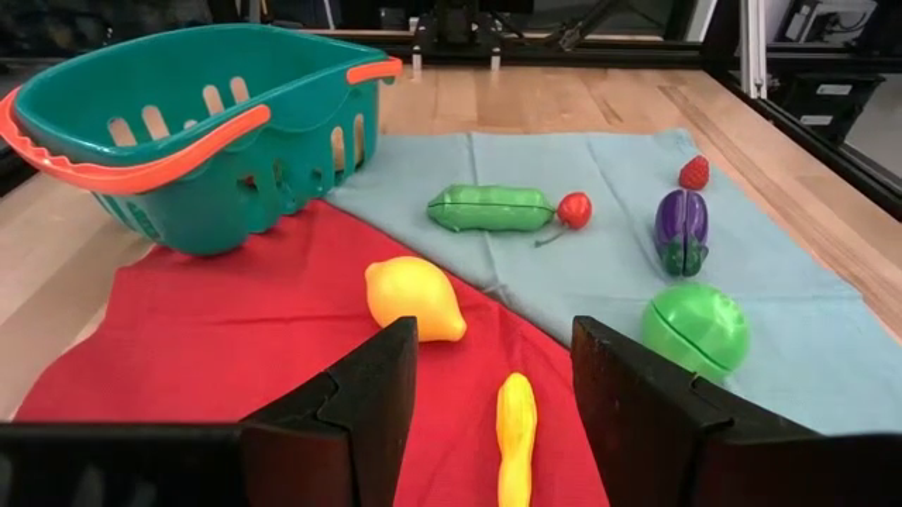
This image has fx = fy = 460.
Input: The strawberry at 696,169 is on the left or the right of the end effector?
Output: right
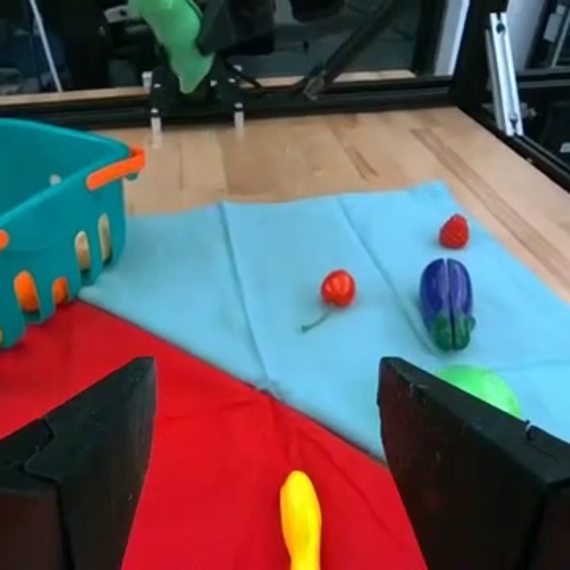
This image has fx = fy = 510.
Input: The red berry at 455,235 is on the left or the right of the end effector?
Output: right
